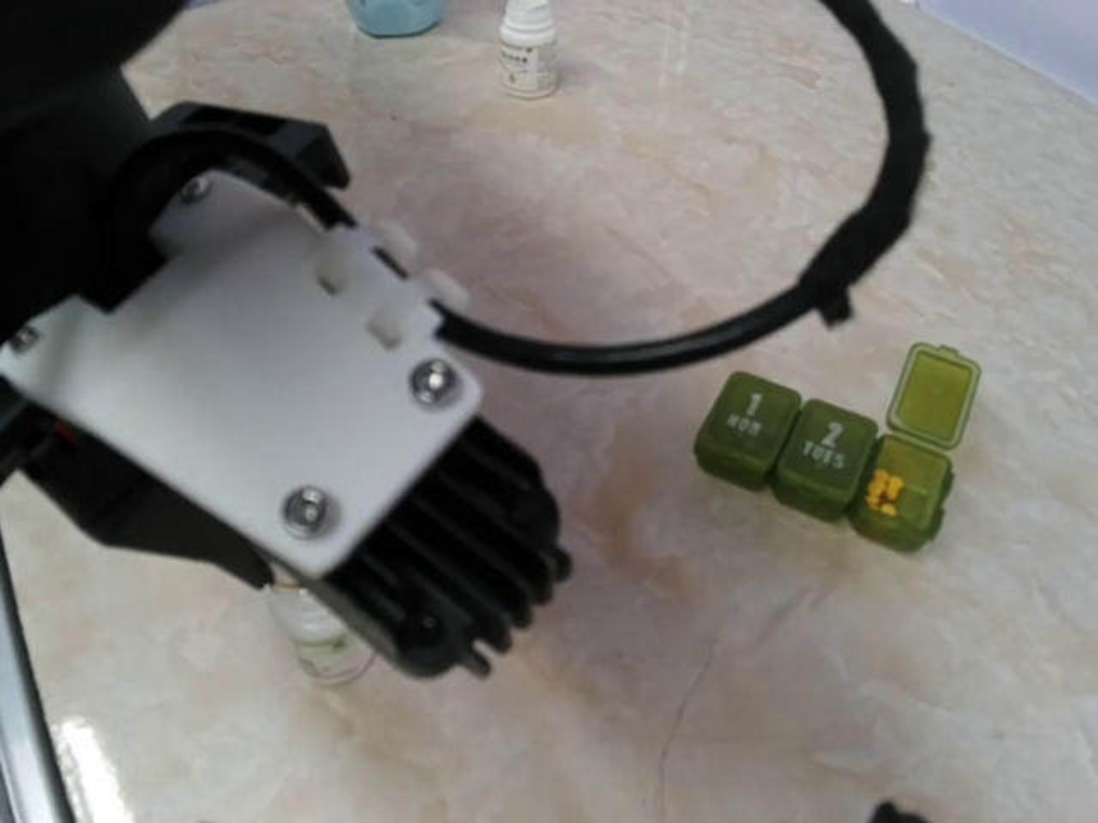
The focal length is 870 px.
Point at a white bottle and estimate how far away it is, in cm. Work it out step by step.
Position in the image: (527, 33)
Edges: (501, 49), (556, 49)
Size in pixels = 556 - 501 = 55 px
Actual size ~ 3.2 cm
Distance from the camera = focal length * actual size / size in pixels = 870 * 3.2 / 55 = 50.6 cm
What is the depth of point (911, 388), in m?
0.315
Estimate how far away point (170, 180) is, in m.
0.146
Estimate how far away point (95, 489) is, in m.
0.147
